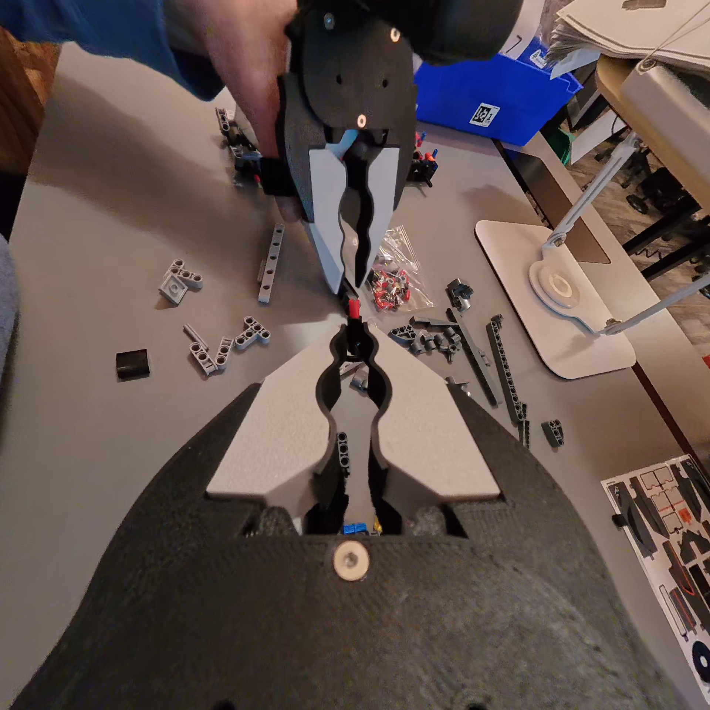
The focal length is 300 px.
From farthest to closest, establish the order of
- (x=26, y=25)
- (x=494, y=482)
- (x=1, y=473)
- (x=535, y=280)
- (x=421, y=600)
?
(x=535, y=280) > (x=26, y=25) > (x=1, y=473) > (x=494, y=482) > (x=421, y=600)

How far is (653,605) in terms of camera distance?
23.4 centimetres

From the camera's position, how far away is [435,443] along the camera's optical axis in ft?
0.245

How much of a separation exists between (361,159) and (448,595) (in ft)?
0.747

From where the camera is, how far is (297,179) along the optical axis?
0.178 m

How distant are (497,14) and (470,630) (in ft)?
0.567

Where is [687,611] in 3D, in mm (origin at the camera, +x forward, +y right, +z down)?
(241, 269, 208)

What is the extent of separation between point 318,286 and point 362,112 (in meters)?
0.127

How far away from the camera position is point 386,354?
109mm

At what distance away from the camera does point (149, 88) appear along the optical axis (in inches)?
11.95

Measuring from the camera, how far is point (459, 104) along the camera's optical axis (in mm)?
455

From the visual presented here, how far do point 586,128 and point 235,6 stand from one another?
2.973 m

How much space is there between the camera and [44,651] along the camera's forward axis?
0.129 m

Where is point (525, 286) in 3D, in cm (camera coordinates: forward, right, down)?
(36.2, 20.7, -8.3)

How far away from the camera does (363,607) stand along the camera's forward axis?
4.4 cm

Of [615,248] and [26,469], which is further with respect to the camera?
[615,248]

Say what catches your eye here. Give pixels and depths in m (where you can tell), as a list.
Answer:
- red pin (354,308): 0.141 m
- small black connector (353,340)

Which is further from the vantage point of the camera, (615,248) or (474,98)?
(615,248)
